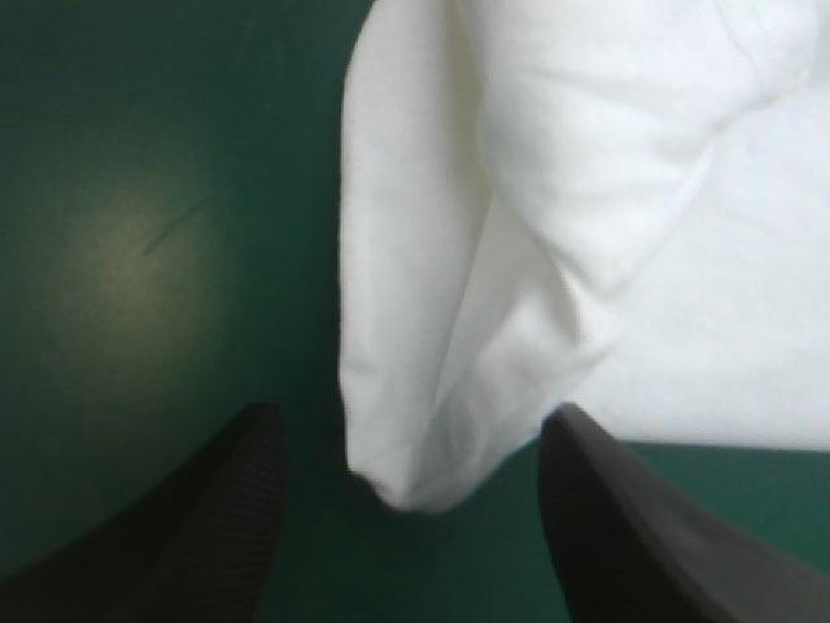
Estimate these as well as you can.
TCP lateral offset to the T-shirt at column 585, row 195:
2.4 centimeters right.
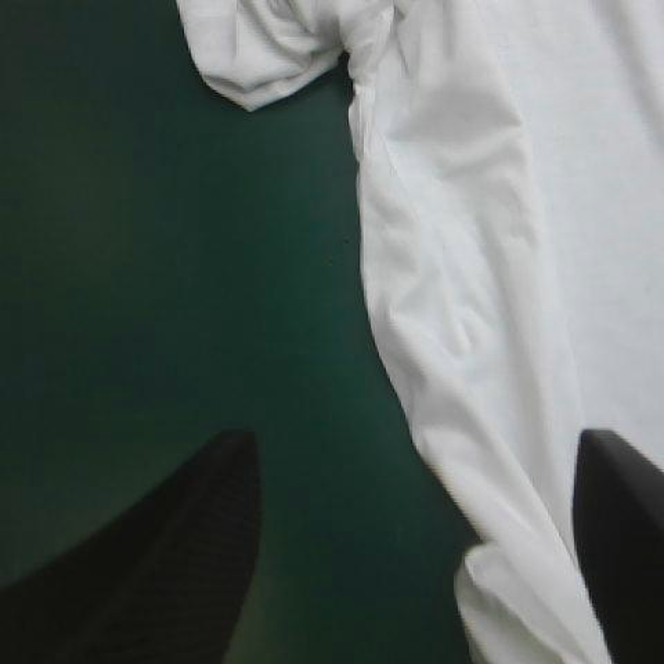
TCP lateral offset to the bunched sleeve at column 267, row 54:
8.2 centimeters left.
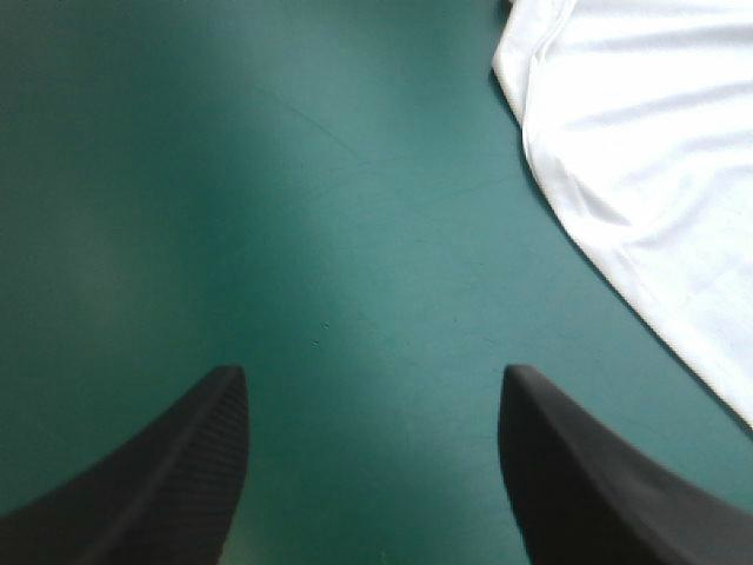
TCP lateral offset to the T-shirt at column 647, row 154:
20.0 centimeters right.
